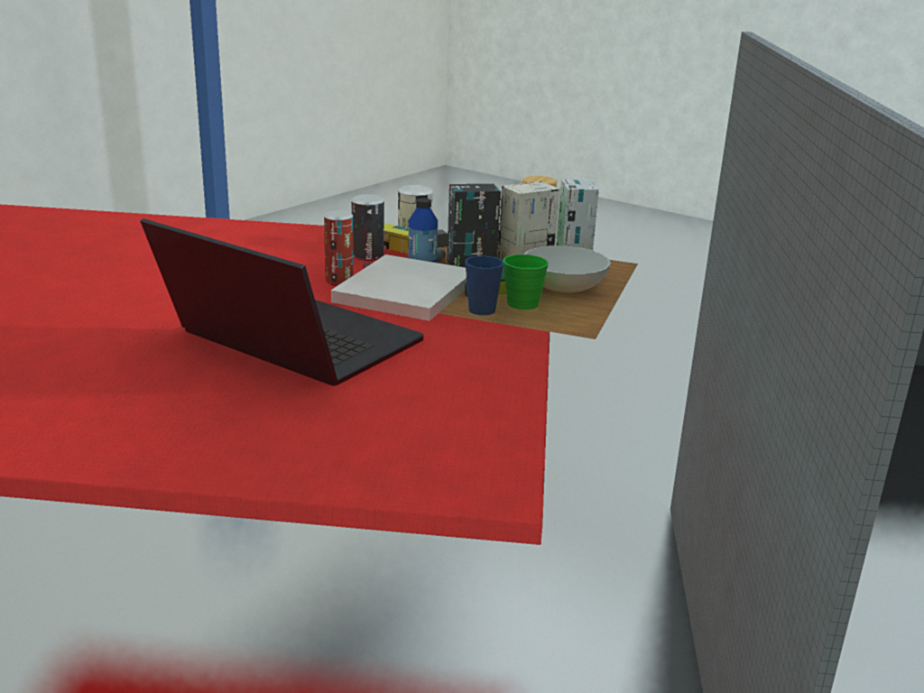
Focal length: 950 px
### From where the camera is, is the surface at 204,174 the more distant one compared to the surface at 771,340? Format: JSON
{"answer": true}

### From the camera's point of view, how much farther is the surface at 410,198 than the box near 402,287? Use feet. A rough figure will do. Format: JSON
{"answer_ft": 1}

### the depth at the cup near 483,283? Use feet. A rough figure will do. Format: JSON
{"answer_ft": 5}

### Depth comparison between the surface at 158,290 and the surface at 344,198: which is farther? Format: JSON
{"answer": "surface at 344,198"}

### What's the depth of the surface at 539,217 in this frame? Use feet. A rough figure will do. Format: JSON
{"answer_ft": 6}

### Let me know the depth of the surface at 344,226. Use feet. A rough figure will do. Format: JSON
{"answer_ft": 6}

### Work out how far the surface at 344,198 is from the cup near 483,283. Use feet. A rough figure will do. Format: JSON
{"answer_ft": 11}

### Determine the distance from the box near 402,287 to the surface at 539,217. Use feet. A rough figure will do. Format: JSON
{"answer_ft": 1}

